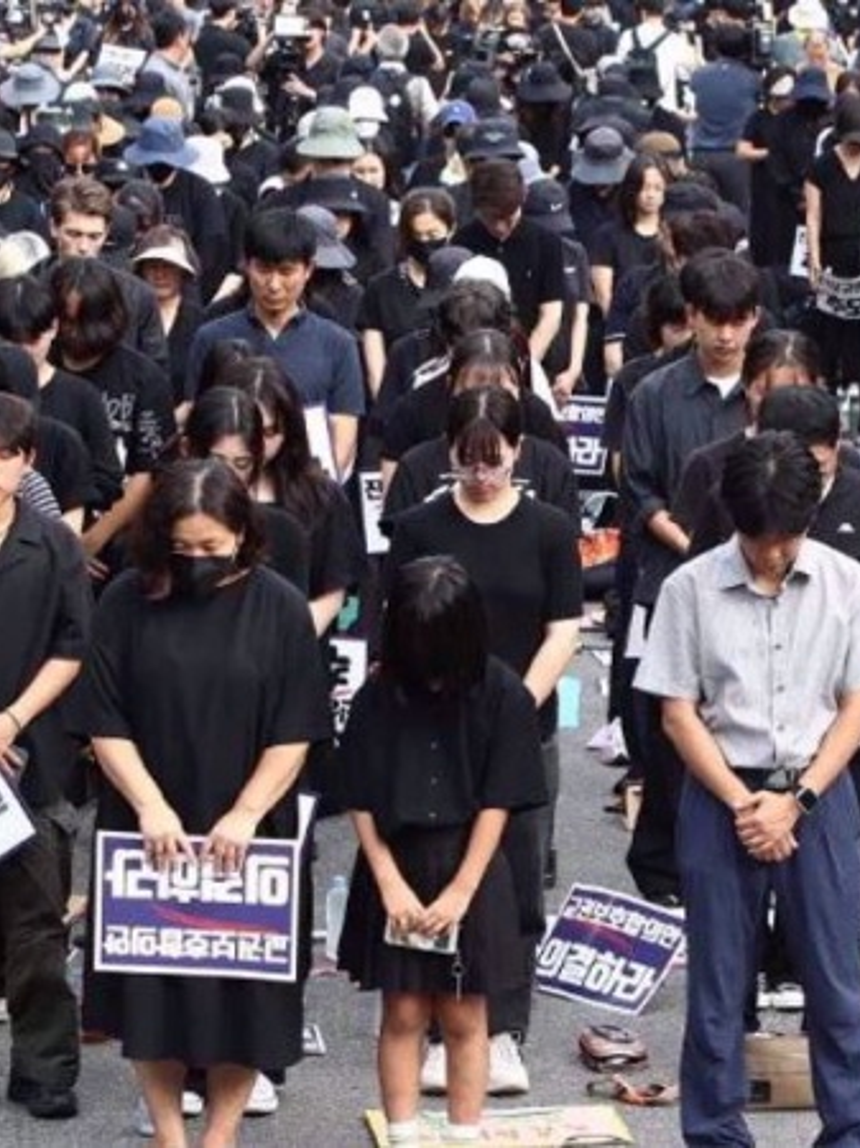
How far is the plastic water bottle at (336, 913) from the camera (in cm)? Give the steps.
Opposite edges: (340, 875), (327, 960)
Physical size: about 24.9 cm
Apparent size = sqrt((340 - 327)^2 + (960 - 875)^2) = 86 px
Focal length: about 4100 px
Distance = focal length * physical size / apparent size = 4100 * 24.9 / 86 = 1187.1 cm
